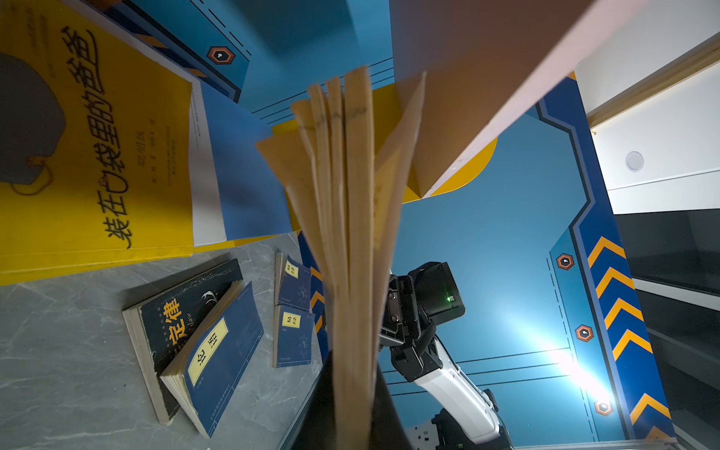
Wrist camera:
Which of right or left would make the claim 'the yellow book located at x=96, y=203 isn't on the gripper's ___' a lie, judging by the camera view?
left
Which way should the camera pan to push the yellow book further from the centre of the view, left or right?
right
